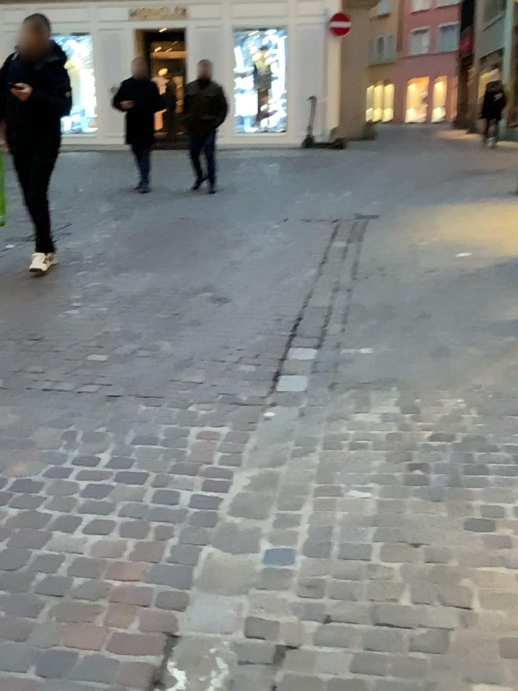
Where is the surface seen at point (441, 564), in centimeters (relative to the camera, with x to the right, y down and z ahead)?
(50, 60, 248)

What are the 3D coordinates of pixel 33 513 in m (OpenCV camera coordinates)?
(-0.70, 0.52, 2.75)

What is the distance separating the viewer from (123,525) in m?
2.70

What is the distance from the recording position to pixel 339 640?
215 cm

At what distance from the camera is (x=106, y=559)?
251 cm

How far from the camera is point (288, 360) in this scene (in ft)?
14.5

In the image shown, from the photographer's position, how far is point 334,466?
316 cm

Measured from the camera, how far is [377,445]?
10.9 ft

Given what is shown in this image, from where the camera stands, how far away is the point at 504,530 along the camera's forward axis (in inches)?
105

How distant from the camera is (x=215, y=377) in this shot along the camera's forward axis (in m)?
4.14

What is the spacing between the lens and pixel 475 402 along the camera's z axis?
12.3ft

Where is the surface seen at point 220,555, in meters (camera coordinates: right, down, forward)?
(-0.11, 0.60, 2.56)
